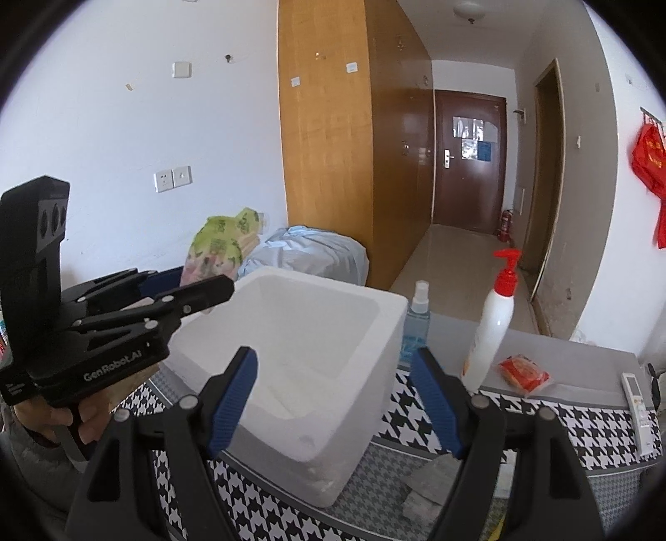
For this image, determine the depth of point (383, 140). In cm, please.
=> 128.3
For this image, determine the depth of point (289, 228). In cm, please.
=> 161.9
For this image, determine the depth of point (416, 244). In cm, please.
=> 272.4
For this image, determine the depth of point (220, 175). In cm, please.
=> 109.6
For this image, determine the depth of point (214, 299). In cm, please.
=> 15.1
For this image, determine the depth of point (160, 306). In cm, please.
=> 11.3
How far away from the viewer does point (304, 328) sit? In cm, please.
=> 29.4
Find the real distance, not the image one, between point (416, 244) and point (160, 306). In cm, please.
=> 283.8
